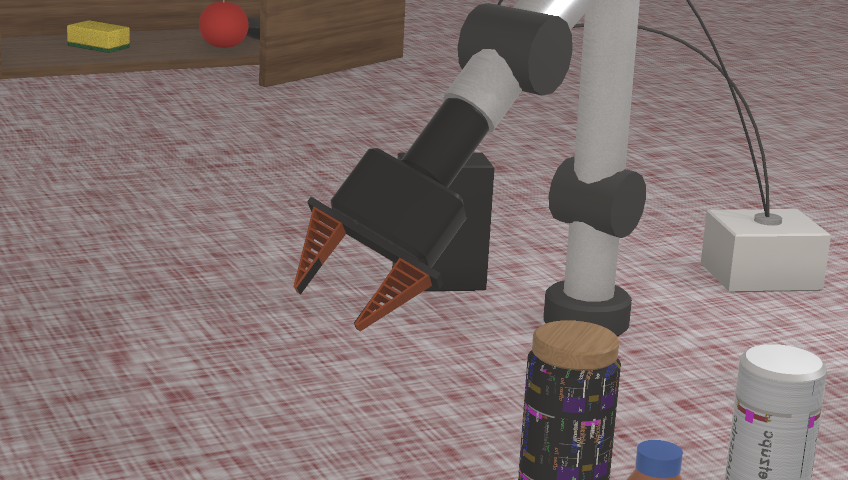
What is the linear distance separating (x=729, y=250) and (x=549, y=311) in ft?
0.810

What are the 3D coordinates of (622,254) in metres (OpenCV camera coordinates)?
(0.226, 0.017, 1.796)

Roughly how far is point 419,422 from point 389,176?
0.230 metres

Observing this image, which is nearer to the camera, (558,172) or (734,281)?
(558,172)

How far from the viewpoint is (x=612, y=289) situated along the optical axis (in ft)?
5.118

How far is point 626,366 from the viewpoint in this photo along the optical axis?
1.491 metres

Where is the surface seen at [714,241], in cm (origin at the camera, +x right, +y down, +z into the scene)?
(31.9, 0.2, 173.3)

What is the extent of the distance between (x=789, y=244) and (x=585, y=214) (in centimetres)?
29.2

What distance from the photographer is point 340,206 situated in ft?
4.107

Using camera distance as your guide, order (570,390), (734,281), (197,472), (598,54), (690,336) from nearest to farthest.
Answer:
1. (570,390)
2. (197,472)
3. (598,54)
4. (690,336)
5. (734,281)

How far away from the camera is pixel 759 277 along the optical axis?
5.560 feet

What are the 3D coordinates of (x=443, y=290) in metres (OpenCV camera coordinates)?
(0.020, 0.053, 1.654)

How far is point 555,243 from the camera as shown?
5.975 ft

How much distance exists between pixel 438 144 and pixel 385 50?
1.431 m

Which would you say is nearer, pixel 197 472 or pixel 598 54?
pixel 197 472

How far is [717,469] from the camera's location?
51.07 inches

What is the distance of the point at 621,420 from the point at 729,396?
123mm

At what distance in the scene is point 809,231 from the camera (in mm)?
1697

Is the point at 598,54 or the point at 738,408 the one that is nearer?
the point at 738,408

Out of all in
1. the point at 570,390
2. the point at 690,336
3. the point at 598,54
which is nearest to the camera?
the point at 570,390

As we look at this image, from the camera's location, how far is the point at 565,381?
1149 millimetres

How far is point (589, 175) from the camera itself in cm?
151.1

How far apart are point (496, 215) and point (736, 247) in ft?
1.113
